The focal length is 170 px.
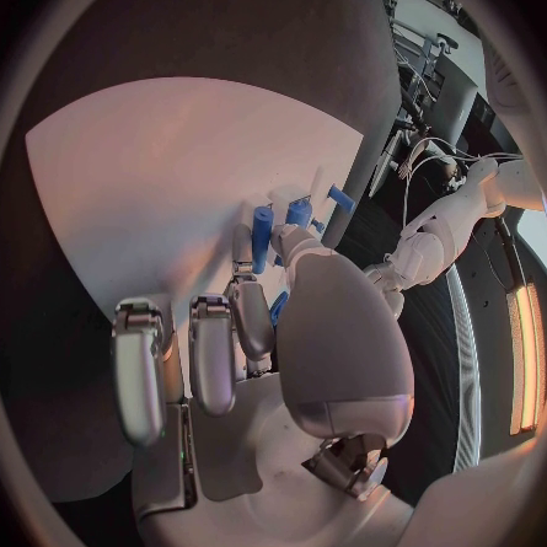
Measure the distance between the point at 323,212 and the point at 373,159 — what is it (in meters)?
0.350

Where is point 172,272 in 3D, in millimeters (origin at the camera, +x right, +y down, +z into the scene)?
(-68, -1, 99)

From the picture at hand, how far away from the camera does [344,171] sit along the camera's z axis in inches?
10.30

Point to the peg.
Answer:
(261,237)

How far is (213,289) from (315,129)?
0.522ft

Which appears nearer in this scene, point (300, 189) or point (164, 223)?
point (164, 223)

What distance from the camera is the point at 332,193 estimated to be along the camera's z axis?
0.765ft

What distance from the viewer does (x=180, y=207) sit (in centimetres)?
8.1

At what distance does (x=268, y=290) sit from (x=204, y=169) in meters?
0.211

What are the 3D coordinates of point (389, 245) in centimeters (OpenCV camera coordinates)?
(133.4, -26.9, 163.1)

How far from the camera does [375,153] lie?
409 mm

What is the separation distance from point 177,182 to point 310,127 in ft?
0.407

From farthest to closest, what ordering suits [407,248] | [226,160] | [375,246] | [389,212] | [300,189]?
[389,212] → [375,246] → [407,248] → [300,189] → [226,160]

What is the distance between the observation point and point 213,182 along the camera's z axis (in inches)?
3.58

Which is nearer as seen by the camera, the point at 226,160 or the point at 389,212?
the point at 226,160

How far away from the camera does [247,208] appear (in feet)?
0.398

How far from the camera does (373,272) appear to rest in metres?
0.326

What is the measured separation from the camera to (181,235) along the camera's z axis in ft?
0.300
